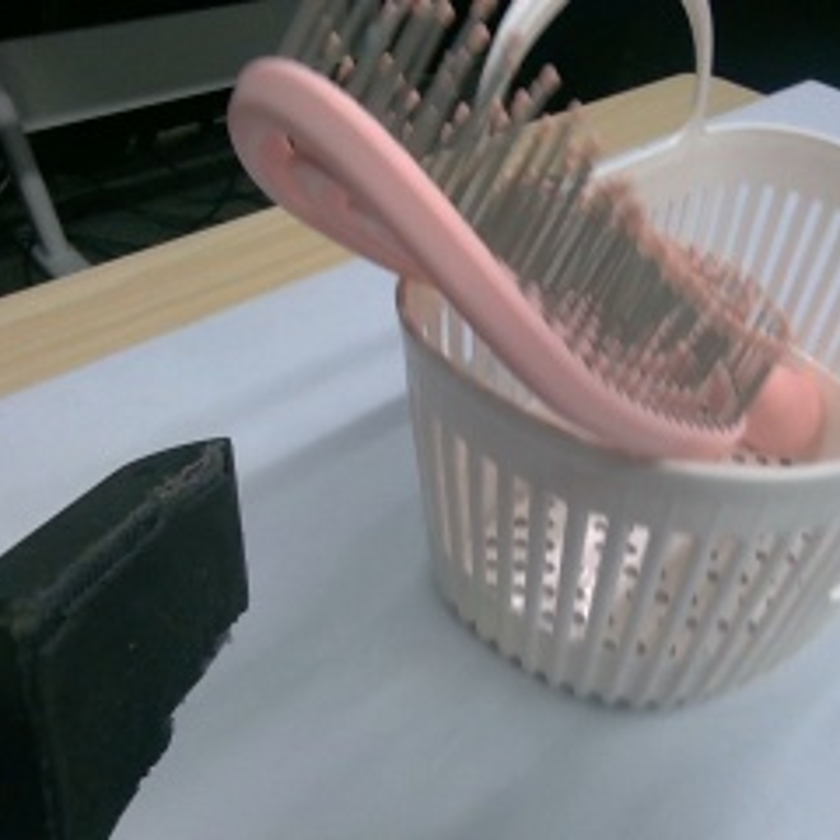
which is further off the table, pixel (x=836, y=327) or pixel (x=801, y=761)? pixel (x=836, y=327)
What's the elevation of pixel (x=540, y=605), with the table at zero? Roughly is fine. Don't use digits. forty millimetres
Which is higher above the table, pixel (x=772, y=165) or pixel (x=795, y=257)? pixel (x=772, y=165)
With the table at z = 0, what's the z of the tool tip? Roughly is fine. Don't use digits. one hundred twelve millimetres
